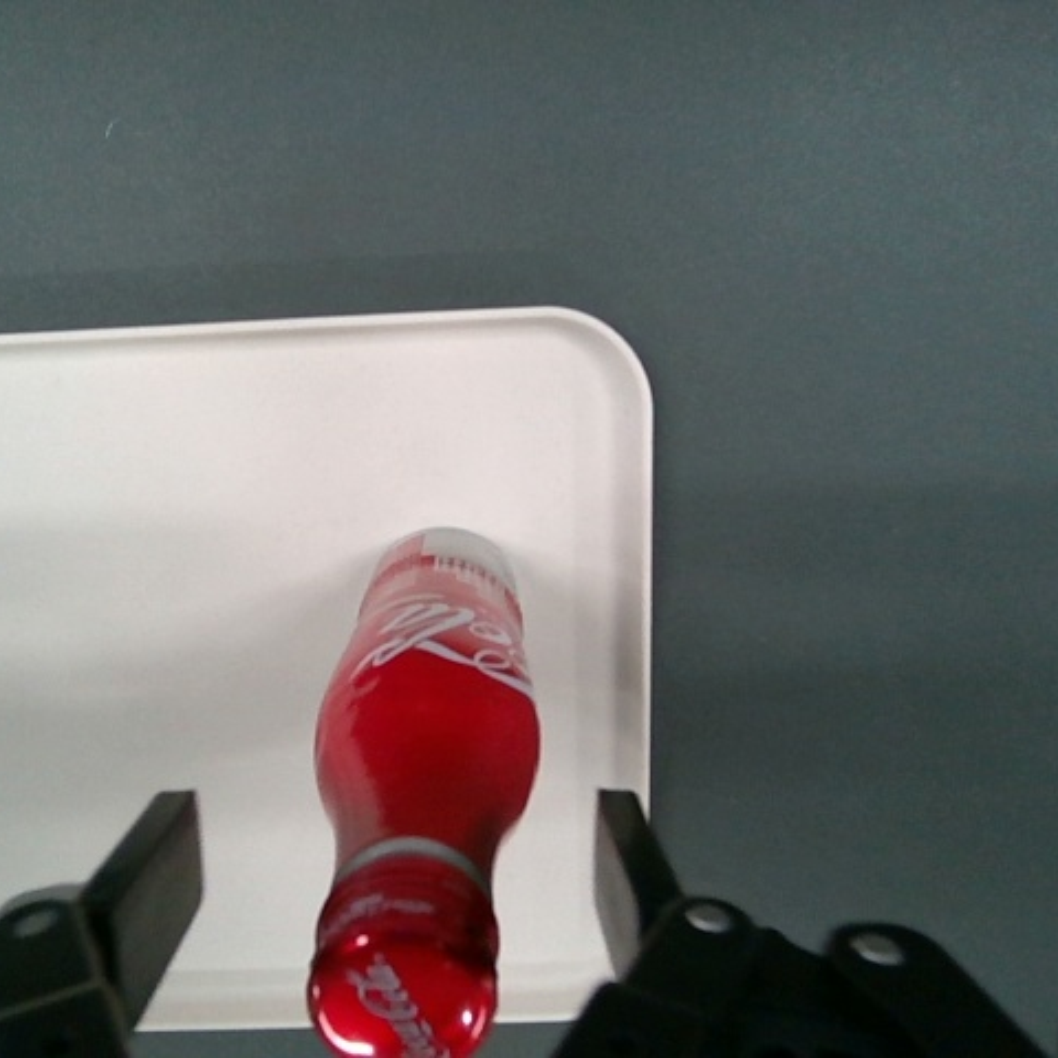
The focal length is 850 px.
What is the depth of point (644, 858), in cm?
11.8
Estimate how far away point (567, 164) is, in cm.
26.4
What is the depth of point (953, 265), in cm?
27.0
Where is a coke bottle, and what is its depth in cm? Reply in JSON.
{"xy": [428, 774], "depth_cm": 14.0}
